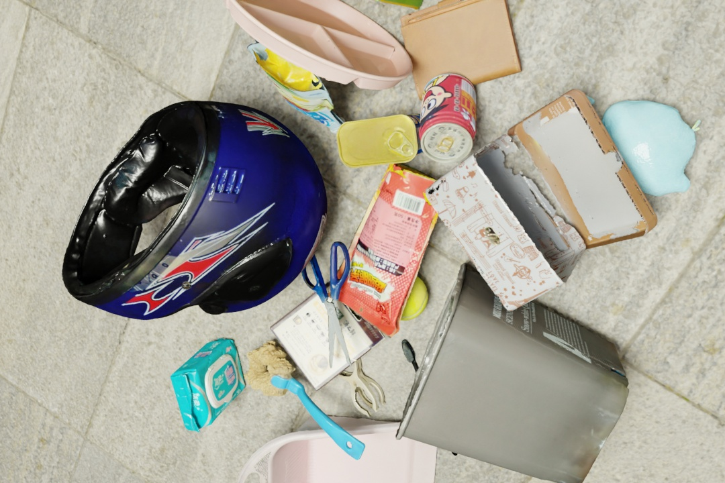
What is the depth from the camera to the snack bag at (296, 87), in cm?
74.8
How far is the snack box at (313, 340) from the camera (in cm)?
87.1
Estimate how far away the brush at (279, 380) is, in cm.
88.6
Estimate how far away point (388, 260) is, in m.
0.756
